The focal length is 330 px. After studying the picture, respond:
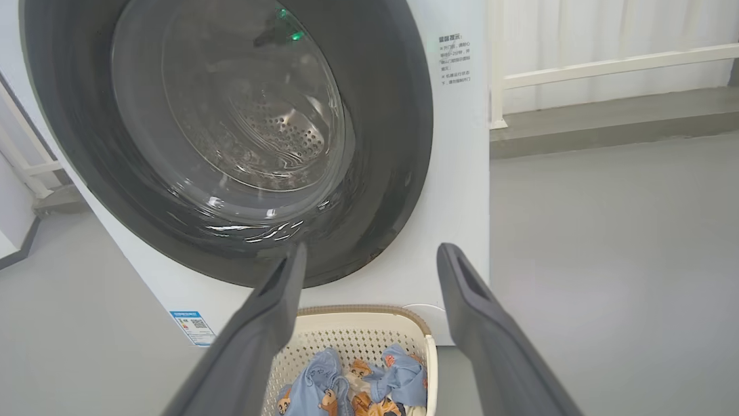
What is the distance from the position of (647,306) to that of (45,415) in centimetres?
122.3

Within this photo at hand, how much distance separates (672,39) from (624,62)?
6.54 inches

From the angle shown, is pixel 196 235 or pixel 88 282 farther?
pixel 88 282

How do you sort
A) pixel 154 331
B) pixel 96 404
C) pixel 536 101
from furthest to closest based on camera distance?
pixel 536 101 → pixel 154 331 → pixel 96 404

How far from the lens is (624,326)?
57.7cm

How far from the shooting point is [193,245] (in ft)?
1.57

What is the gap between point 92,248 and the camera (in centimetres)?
125.2

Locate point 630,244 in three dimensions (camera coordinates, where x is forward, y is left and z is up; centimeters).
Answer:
(74.1, -58.1, -8.1)

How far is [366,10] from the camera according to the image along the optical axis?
0.944 feet

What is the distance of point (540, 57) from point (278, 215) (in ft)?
3.79

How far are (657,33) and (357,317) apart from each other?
1.35 metres

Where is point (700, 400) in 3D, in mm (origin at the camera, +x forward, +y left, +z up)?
(451, -476, -276)

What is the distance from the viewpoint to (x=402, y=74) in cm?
30.8

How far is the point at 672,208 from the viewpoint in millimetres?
811

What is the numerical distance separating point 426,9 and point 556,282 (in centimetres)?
60.5

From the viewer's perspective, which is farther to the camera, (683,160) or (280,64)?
(683,160)

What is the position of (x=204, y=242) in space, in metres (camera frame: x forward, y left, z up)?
(0.475, 0.242, -0.049)

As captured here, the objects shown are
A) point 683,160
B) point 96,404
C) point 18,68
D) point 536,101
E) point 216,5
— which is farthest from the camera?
point 536,101

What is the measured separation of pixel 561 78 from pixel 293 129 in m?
1.12

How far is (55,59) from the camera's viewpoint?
361 millimetres

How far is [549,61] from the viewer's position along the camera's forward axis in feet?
3.95

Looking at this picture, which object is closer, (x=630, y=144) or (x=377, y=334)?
(x=377, y=334)

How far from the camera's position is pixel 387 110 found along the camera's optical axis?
1.099ft
